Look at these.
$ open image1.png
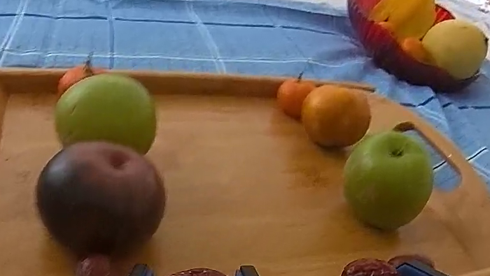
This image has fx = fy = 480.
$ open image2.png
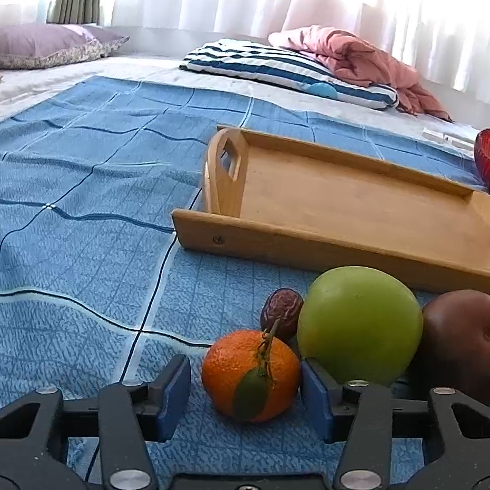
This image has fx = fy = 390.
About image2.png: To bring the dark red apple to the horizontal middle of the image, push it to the left.
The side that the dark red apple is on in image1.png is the left.
